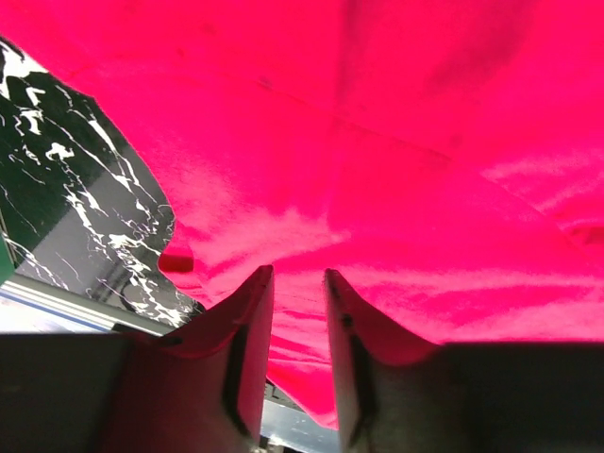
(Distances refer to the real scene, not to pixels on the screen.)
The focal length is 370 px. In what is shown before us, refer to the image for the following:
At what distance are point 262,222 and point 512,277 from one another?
0.110m

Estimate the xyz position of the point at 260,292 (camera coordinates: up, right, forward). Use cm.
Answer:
(-2.0, -1.4, 12.1)

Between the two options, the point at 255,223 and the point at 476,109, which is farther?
the point at 255,223

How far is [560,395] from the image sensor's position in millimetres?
31

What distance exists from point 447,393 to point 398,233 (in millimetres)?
116

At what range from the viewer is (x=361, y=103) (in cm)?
11.4

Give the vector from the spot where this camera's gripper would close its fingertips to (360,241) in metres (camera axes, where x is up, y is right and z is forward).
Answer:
(0.014, 0.027, 0.015)

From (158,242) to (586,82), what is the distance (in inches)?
8.92

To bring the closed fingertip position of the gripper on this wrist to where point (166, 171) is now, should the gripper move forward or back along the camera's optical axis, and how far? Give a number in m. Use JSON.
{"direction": "forward", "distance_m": 0.020}

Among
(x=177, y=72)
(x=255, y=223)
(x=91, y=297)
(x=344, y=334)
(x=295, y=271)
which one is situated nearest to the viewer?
(x=344, y=334)

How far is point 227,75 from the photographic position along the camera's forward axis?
0.120m

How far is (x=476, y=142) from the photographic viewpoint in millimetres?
113

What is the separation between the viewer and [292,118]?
0.127 metres

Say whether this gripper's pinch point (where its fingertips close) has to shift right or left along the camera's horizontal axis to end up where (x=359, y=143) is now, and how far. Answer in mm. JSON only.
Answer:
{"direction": "right", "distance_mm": 21}

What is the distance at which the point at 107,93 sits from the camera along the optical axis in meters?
0.142

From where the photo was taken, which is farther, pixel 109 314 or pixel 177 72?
pixel 109 314

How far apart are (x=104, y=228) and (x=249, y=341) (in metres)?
0.190

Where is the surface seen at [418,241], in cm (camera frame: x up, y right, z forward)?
(-0.5, 4.7, 15.2)

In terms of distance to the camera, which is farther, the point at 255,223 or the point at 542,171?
the point at 255,223

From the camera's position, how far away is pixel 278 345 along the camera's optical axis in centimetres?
29.5

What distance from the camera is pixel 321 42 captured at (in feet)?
0.337

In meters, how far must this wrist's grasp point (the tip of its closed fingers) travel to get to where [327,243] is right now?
0.030

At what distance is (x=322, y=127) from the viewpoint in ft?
0.415

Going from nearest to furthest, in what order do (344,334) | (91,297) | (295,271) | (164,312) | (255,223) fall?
(344,334) → (255,223) → (295,271) → (164,312) → (91,297)

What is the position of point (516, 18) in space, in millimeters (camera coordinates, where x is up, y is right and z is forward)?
(49, 50, 85)

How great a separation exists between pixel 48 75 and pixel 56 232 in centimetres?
16.2

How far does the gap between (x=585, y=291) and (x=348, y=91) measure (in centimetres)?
12.2
